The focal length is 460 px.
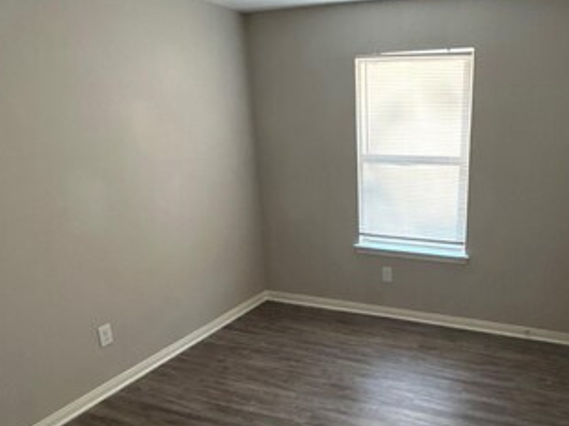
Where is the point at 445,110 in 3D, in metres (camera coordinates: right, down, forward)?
(1.17, -0.73, 3.14)

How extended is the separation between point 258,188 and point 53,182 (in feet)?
5.55

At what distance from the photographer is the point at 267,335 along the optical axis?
3484 mm

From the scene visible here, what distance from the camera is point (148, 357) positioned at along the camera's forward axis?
320cm

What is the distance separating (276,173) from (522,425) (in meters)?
2.63

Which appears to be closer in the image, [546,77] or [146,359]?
[546,77]

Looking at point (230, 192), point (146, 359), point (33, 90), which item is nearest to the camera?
point (33, 90)

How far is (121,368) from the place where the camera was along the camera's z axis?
3038 mm

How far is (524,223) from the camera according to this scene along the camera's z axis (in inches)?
115

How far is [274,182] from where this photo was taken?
3.97m

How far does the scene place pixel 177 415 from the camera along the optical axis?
8.65 feet

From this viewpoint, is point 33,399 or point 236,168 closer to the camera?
point 33,399

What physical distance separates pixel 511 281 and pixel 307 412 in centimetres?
171

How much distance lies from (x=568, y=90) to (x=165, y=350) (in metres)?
3.16

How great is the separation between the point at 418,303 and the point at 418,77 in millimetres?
1708

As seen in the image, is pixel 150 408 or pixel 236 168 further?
pixel 236 168

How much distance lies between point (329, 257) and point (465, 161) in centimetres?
138

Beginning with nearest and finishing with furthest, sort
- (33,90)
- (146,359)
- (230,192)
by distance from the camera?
(33,90), (146,359), (230,192)

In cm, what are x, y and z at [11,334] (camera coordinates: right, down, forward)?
(-126, 60, 251)

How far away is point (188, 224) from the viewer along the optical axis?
345cm

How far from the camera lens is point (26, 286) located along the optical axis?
8.40ft

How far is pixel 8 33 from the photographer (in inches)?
96.2

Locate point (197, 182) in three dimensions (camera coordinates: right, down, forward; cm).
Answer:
(-56, -20, 350)
